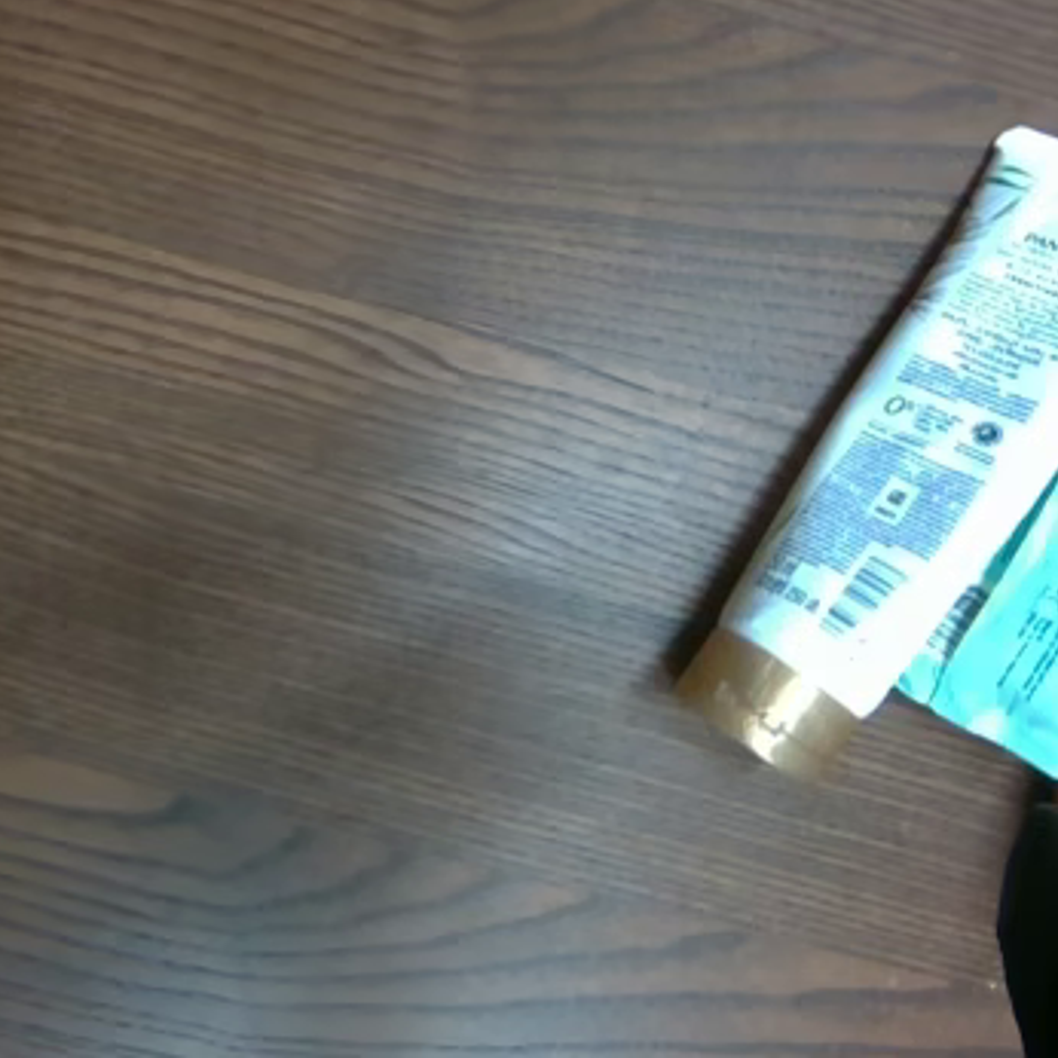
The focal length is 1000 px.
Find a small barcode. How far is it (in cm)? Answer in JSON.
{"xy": [876, 579], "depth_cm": 27.2}
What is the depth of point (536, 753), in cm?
31.3
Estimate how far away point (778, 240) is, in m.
0.32
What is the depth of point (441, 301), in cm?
31.2
